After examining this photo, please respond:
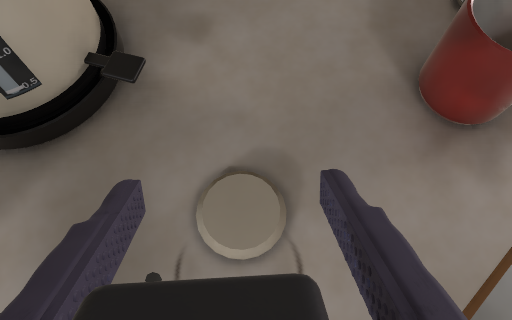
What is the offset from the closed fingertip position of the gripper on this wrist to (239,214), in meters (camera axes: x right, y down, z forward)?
(-0.002, 0.027, 0.108)

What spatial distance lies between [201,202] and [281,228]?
0.213ft

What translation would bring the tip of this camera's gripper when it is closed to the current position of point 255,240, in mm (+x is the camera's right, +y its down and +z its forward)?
(11, 45, 100)

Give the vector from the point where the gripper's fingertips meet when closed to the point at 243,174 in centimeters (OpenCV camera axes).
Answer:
(0.1, -0.3, 12.2)

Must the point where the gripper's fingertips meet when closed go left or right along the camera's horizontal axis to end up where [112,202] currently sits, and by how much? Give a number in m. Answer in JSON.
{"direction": "left", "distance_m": 0.045}

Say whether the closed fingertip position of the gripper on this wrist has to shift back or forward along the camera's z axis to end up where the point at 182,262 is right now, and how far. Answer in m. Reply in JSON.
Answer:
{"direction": "forward", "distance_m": 0.109}

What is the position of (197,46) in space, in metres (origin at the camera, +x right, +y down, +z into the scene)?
(-0.058, -0.113, 0.361)

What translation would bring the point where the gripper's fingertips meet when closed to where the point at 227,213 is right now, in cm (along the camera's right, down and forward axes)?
(-1.1, 2.6, 10.9)

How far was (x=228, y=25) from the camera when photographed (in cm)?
37.3

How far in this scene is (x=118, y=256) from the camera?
0.131 meters

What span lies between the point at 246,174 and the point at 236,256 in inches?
2.51

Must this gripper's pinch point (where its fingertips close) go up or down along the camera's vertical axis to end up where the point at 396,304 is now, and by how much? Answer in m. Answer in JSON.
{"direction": "down", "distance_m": 0.020}

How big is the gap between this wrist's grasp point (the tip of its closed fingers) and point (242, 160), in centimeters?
14.5

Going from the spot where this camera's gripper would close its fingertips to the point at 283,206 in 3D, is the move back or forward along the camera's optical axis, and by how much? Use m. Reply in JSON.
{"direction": "forward", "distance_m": 0.116}

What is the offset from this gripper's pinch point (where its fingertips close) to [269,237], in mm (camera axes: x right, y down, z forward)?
(21, 43, 102)

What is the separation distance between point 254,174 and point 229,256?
0.067 meters

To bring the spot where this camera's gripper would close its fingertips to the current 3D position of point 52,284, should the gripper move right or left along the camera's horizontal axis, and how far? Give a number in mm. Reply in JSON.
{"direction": "left", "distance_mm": 43}

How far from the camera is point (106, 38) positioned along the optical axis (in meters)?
0.347

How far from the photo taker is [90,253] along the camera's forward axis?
0.111 metres

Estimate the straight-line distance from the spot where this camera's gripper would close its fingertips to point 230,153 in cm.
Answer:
14.8
